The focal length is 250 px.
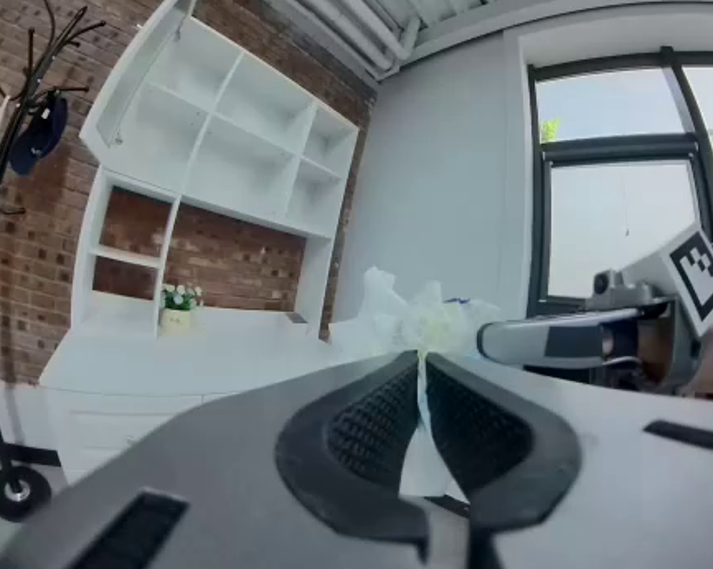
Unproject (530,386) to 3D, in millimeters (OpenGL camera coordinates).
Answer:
(54, -36, -69)

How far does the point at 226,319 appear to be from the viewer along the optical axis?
1.203 meters

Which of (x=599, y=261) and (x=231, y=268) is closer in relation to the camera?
(x=599, y=261)

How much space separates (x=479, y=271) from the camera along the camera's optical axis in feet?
3.457

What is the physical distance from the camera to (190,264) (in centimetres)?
114.2

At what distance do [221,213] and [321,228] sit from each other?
47.7 cm

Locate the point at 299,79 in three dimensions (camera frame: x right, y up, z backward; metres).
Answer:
(-0.430, 1.250, -1.270)

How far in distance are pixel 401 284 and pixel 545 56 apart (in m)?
1.743

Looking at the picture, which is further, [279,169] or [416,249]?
[416,249]

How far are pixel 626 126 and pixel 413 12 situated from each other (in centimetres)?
165.6

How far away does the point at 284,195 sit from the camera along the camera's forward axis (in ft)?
3.544

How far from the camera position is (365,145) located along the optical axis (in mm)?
1680

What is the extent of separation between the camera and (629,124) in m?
0.631

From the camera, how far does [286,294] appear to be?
151.5 cm

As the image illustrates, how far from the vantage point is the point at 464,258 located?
1.110 metres

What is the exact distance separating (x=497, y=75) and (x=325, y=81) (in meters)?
1.144

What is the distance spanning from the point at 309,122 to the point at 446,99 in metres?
0.881

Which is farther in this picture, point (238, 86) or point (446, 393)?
point (238, 86)

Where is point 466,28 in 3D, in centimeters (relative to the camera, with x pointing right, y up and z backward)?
(62.7, 164.3, -97.5)

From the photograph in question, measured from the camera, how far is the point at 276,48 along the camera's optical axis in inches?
43.74

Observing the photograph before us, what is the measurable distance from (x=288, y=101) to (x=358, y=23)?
2.526 feet
